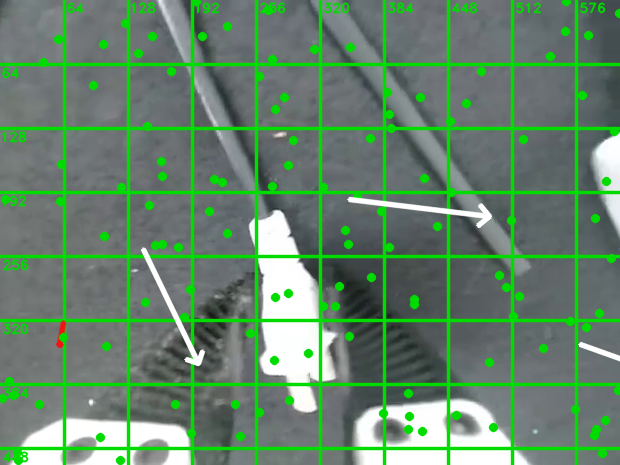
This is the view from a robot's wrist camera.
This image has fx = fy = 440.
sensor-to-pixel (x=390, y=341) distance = 9.7 centimeters
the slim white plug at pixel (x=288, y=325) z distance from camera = 11.0 centimeters
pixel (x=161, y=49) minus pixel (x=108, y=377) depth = -4.1 centimeters
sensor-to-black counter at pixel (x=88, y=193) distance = 10.9 centimeters
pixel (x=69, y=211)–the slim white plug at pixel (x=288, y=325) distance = 6.2 centimeters
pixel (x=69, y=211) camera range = 11.1 centimeters
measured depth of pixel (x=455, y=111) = 9.8 centimeters
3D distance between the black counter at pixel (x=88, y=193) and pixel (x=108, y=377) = 6.1 centimeters
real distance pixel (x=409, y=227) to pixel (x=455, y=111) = 3.0 centimeters
